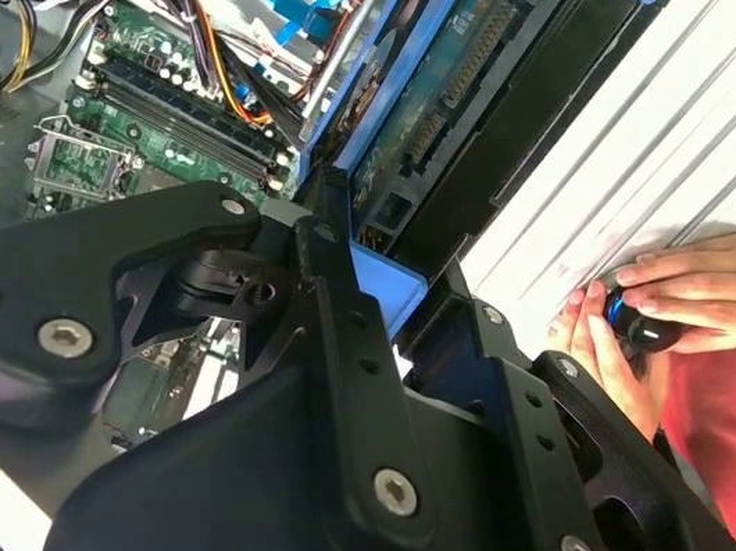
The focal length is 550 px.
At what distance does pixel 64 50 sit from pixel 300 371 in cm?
39.0

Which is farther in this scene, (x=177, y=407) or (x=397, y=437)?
(x=177, y=407)

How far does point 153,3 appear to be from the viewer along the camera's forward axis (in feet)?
1.175

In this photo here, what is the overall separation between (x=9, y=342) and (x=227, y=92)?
0.311 meters

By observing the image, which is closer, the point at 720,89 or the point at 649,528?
the point at 649,528

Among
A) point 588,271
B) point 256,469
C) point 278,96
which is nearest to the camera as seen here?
point 256,469

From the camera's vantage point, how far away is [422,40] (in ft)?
0.434

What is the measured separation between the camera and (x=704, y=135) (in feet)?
1.415

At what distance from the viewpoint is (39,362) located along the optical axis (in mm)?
60

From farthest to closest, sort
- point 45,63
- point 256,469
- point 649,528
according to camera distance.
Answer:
point 45,63 → point 649,528 → point 256,469

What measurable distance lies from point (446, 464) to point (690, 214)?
47.0 cm

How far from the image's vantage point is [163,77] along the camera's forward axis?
14.83 inches

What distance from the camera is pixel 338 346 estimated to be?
0.082 meters

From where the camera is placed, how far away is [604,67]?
111mm

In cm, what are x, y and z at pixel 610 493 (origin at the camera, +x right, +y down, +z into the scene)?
(4.3, 3.9, 10.0)

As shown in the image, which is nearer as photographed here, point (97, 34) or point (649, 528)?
point (649, 528)

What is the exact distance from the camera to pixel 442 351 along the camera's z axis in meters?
0.128

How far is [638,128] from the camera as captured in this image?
16.82 inches

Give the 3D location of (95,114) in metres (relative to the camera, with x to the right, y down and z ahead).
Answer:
(-0.202, -0.119, 0.392)

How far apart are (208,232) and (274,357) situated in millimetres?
26

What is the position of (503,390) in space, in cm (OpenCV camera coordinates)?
(2.2, 1.9, 9.4)

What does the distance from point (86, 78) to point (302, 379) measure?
37.0 cm

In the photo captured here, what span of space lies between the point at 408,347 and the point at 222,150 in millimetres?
316
